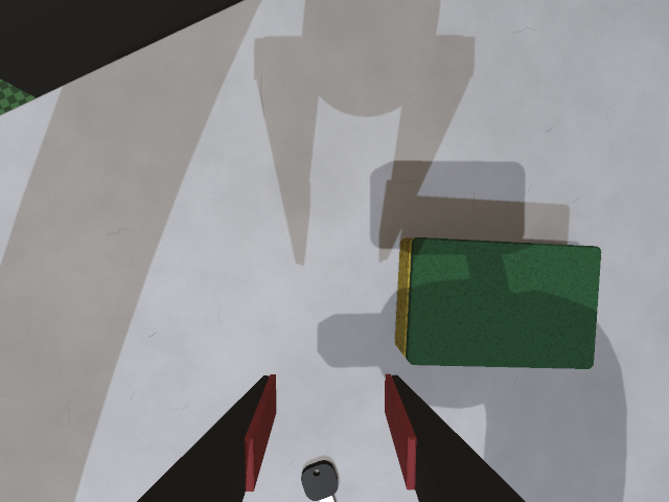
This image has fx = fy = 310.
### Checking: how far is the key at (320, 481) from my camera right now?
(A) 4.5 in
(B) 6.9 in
(B) 6.9 in

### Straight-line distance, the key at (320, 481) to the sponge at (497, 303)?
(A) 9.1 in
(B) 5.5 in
(B) 5.5 in

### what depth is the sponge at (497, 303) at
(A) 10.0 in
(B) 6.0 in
(B) 6.0 in

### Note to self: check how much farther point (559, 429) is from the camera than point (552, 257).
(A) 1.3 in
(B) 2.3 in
(A) 1.3 in

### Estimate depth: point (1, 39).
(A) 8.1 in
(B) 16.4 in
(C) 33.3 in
(B) 16.4 in

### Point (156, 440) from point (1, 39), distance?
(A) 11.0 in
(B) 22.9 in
(B) 22.9 in

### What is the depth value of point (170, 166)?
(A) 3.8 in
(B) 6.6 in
(B) 6.6 in

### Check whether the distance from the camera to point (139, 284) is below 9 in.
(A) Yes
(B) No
(A) Yes

